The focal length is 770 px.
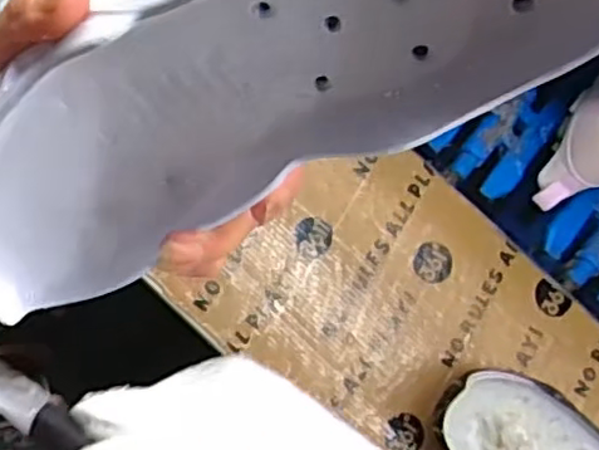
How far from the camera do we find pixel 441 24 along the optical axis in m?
0.209

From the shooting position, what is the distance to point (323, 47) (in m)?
0.220

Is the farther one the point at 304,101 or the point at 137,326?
the point at 137,326

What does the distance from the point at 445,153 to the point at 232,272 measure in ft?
0.741

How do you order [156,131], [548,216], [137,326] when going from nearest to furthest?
1. [156,131]
2. [548,216]
3. [137,326]

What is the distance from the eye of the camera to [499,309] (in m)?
0.677

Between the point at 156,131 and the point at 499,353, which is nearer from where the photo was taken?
the point at 156,131

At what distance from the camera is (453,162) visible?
2.346 ft

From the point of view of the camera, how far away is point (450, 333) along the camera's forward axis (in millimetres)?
670

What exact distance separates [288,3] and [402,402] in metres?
0.496

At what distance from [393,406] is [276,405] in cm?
39.2

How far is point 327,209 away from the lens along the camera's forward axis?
2.135ft

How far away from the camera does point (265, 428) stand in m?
0.266

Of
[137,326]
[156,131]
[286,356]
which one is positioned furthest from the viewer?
[137,326]

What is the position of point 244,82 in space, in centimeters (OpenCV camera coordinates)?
(-1.7, -4.4, 23.5)

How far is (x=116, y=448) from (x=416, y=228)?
0.454m

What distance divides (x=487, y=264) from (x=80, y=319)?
0.622m

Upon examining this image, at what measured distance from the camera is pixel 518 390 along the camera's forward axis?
0.644 meters

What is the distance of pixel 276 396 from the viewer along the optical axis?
0.928 feet

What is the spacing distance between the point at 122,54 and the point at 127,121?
0.031 metres

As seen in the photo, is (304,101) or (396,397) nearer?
(304,101)

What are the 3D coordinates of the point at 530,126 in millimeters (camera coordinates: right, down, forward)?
(204, -91, 734)

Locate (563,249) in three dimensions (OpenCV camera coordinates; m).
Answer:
(0.228, 0.020, 0.732)
